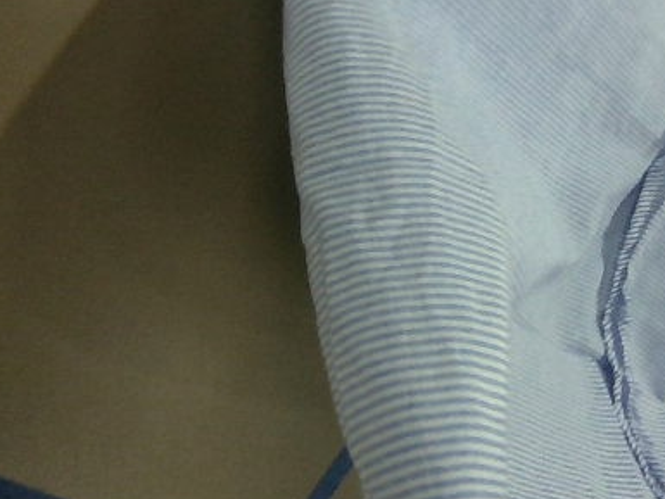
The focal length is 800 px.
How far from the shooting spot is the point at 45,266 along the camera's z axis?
24.8 cm

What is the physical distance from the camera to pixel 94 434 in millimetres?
271

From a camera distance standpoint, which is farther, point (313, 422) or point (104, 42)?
point (313, 422)

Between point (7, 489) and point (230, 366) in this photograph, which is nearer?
point (7, 489)

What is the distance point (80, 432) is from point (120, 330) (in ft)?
0.116

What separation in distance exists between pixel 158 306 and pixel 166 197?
0.036 metres

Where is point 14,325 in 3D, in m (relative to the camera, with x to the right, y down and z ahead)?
(-0.093, 0.022, 0.249)

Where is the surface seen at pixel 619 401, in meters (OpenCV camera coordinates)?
(0.137, 0.073, 0.376)

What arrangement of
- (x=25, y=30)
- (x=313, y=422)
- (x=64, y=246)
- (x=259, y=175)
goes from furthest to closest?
(x=313, y=422) → (x=259, y=175) → (x=64, y=246) → (x=25, y=30)

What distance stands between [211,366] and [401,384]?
0.122 metres

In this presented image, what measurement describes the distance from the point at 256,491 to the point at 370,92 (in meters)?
0.171

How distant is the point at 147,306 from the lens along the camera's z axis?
0.267m

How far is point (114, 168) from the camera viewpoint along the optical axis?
25.0 centimetres

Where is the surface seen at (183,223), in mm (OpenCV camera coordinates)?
(-48, -8, 265)

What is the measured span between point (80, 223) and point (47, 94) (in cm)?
3.9

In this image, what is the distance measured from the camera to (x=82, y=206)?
248 mm

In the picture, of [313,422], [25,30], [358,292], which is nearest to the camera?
[358,292]

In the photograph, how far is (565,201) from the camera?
34.3cm

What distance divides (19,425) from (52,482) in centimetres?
2.4

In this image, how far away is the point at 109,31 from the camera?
0.238 m

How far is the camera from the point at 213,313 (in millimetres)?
280

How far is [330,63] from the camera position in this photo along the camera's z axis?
217 millimetres
